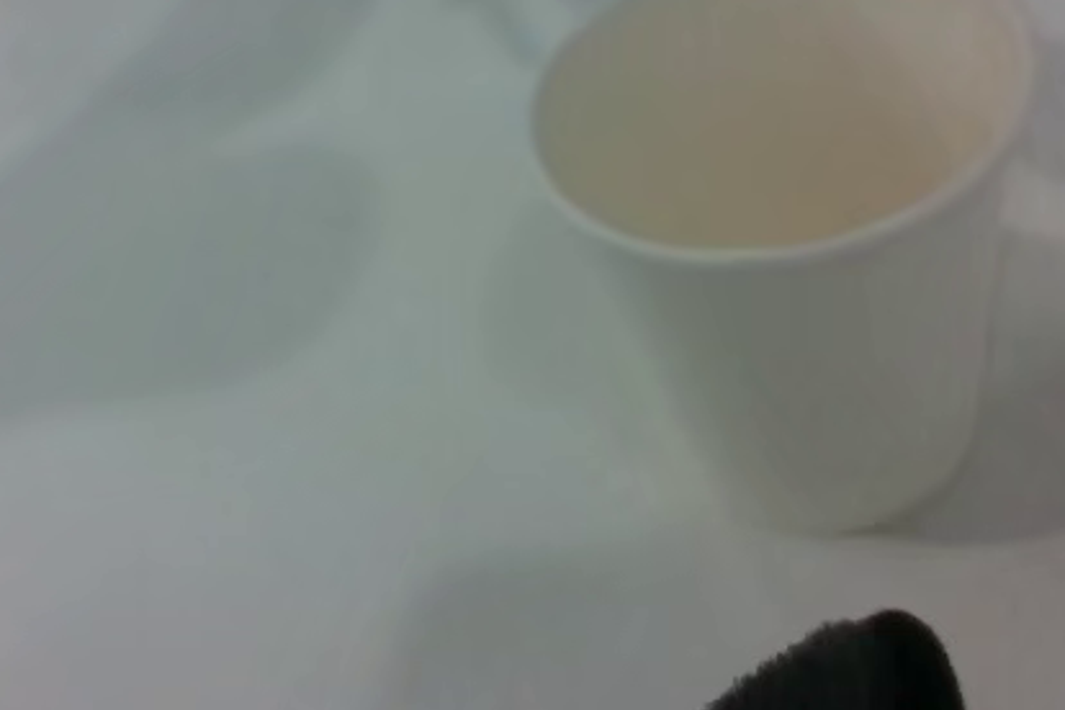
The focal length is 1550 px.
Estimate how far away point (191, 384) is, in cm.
34.4
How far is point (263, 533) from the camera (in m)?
0.31
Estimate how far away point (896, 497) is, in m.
0.27
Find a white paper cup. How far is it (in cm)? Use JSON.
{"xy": [778, 135], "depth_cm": 27.0}
